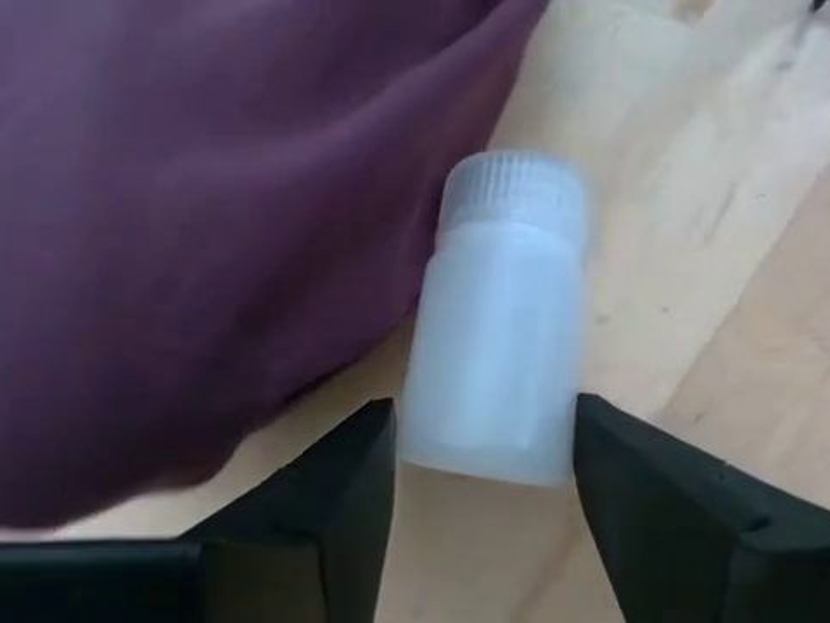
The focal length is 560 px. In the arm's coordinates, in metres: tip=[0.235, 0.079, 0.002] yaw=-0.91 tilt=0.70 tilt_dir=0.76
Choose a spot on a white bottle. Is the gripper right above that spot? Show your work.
White bottle: at (491, 321)
Going straight down, the gripper lands at: (483, 414)
Error right in the image ≈ 0.002 m
Error up in the image ≈ 0.015 m
Image right, in the arm's axes = (cos(yaw), sin(yaw)) = (cos(-0.91), sin(-0.91)) = (0.614, -0.790)
Image up, in the arm's axes = (-sin(yaw), cos(yaw)) = (0.790, 0.614)
Move = error right * image right + error up * image up = 0.002 * (0.614, -0.790) + 0.015 * (0.790, 0.614) = (0.013, 0.008) m
Target = tip + move = (0.235, 0.079) + (0.013, 0.008) = (0.248, 0.087) m
Length of the move = sqrt(0.013^2 + 0.008^2) = 0.015 m
Lined up (within 0.02 m)? 0.015 < 0.02, so yes
